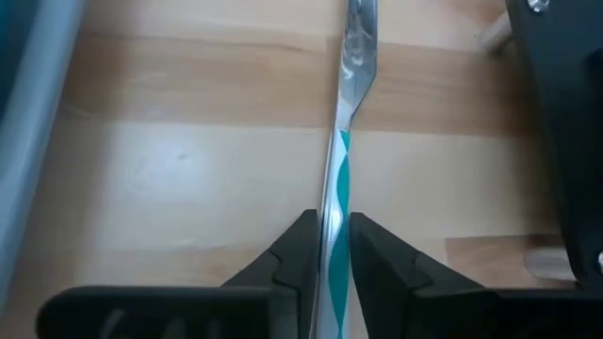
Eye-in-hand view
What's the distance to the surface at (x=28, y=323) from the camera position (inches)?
About 3.4 inches
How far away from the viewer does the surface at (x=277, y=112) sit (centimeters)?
About 10.8 centimeters
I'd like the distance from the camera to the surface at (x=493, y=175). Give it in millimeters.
About 121 millimeters
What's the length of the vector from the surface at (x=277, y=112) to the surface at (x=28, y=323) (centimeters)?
About 9.7 centimeters
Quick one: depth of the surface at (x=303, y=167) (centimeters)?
About 10.6 centimeters
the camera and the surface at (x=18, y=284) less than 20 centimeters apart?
Yes
